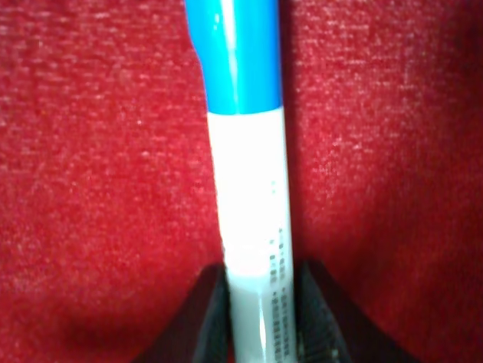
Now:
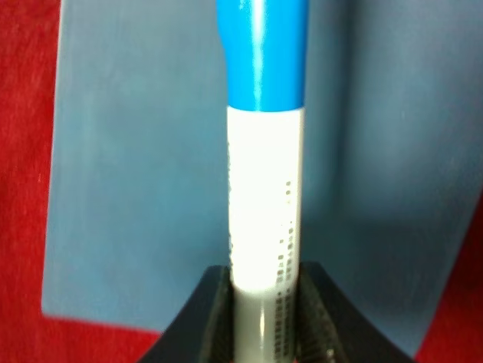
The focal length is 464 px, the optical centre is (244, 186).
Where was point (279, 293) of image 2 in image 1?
moved
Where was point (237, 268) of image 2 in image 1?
moved
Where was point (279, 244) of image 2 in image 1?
moved
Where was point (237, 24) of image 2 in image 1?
moved
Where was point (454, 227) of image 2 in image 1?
out of view
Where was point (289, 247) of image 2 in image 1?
moved
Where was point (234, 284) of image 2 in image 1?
moved
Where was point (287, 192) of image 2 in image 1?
moved
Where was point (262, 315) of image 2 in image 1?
moved
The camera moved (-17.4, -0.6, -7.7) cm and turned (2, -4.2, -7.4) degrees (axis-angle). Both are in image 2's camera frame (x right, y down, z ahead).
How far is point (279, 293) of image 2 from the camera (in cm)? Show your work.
Same point in image 1: it moved, so can't triangulate
Depth by eye ~ 9.9 cm
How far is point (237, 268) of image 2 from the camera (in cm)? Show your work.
Same point in image 1: it moved, so can't triangulate
Depth by eye ~ 9.9 cm
